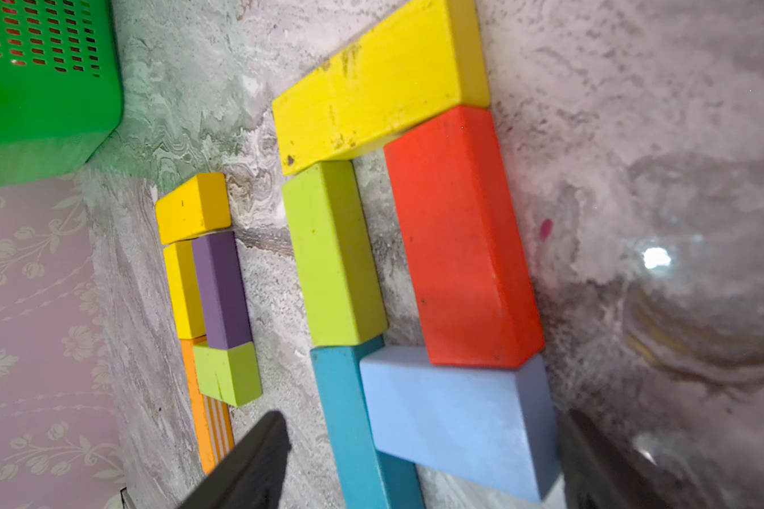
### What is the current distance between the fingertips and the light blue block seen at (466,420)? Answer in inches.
The straight-line distance between the gripper tips and the light blue block seen at (466,420) is 0.5 in.

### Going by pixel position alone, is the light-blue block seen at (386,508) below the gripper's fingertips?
Yes.

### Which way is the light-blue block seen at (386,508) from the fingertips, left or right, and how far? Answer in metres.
Laterally, the light-blue block seen at (386,508) lies away from the gripper tips by 0.012 m left.

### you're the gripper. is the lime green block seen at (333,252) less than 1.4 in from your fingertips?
No.

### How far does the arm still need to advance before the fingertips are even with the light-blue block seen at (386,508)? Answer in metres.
The light-blue block seen at (386,508) lies ahead of the gripper tips, along the gripper axis, by 0.011 m.

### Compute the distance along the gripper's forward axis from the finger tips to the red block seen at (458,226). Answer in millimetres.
Projected onto the approach axis, the distance from the fingertips to the red block seen at (458,226) comes to 22 mm.

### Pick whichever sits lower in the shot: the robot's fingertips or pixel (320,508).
Pixel (320,508) is lower in the shot.

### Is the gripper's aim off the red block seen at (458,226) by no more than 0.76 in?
No.

